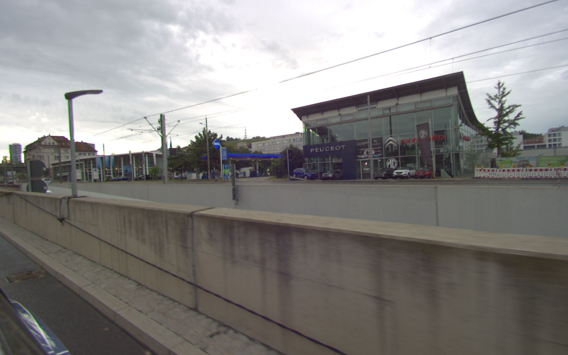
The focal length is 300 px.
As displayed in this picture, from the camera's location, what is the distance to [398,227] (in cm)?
1107

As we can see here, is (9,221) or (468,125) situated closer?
(9,221)

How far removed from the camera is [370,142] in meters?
40.7

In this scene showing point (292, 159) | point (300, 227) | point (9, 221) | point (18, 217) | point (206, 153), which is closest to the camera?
point (18, 217)

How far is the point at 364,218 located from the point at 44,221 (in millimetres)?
9992

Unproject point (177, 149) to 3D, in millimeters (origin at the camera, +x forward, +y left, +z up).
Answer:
(68594, 24139, 6243)

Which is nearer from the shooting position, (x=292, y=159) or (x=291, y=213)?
(x=291, y=213)

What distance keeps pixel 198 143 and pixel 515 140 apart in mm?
52046

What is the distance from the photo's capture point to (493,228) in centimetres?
921

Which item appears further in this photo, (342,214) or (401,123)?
(401,123)

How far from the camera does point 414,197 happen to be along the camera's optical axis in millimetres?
10656

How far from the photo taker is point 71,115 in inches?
236

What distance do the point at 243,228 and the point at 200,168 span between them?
4579cm

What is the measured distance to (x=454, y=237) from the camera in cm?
990

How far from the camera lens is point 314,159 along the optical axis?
50.9 m

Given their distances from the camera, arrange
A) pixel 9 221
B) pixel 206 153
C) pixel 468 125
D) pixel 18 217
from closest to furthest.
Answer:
pixel 18 217 < pixel 9 221 < pixel 468 125 < pixel 206 153

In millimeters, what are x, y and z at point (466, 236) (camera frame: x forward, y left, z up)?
(9694, -5759, -1815)

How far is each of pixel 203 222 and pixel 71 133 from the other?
13.3 m

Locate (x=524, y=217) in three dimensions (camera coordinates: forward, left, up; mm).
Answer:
(8776, -6825, -1094)

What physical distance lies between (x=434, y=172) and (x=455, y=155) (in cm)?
535

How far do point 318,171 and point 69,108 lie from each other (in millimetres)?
45745

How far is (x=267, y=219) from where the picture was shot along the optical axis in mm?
15240

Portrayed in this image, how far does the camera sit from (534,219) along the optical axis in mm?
8637
